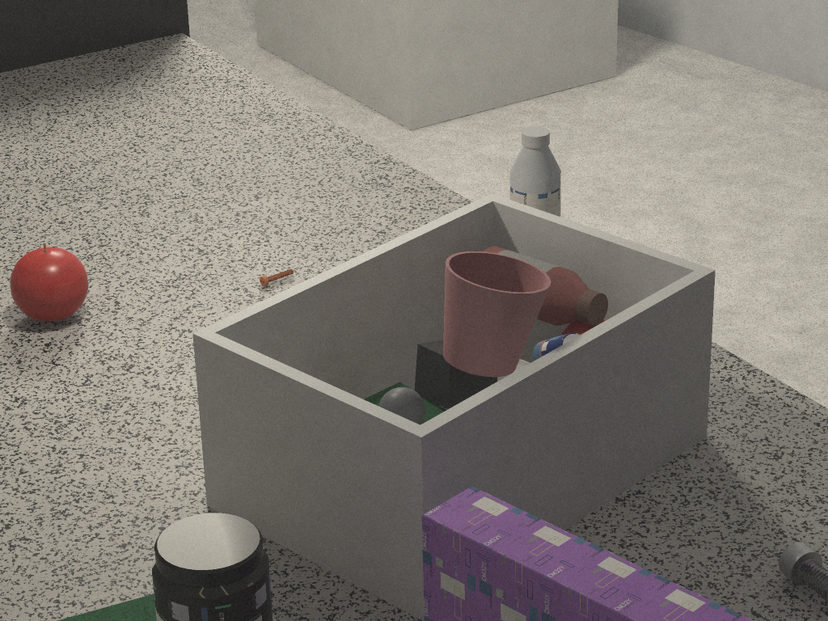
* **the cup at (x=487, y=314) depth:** 5.4 feet
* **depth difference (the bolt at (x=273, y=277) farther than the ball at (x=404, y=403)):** 1.5 feet
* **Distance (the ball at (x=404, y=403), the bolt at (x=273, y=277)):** 1.6 feet
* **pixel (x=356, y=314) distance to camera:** 5.9 feet
